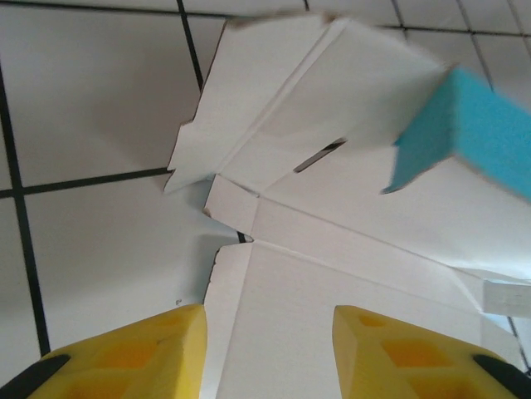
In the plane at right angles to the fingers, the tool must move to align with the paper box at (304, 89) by 0.01 metres right and 0.06 metres up.
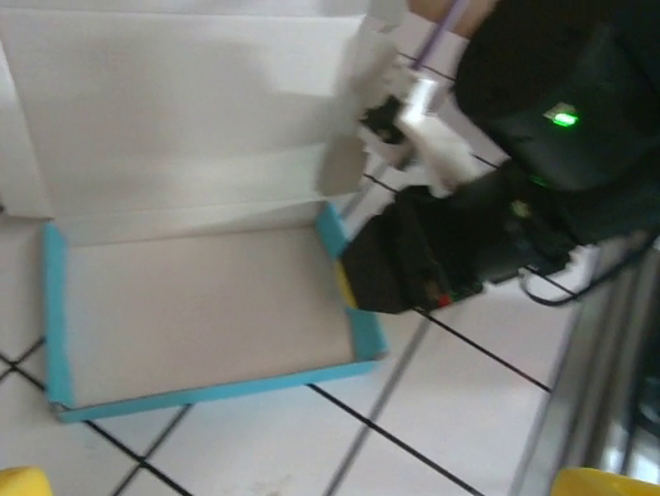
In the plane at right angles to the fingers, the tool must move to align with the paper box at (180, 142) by 0.07 metres left and 0.03 metres up.
